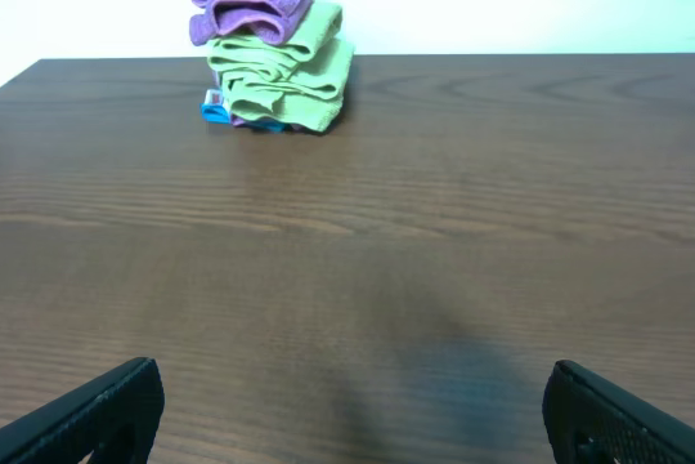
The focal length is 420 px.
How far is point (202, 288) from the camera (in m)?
0.313
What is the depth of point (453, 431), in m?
0.234
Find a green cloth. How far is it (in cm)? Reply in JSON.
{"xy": [238, 52], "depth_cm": 40.3}
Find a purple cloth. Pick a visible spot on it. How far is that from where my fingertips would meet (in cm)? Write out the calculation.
Where the fingertips would meet: at (345, 381), depth ≈ 9.5 cm
Purple cloth: at (278, 26), depth ≈ 38.3 cm
Ahead = object depth − fingertip depth = 38.3 − 9.5 = 28.8 cm
Right of the fingertips ≈ -6.4 cm
Down from the fingertips ≈ -22.3 cm
Total distance = √(ahead² + right² + down²) = √(28.8² + (-6.4)² + (-22.3)²) = 37.0 cm
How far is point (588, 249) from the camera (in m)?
0.323
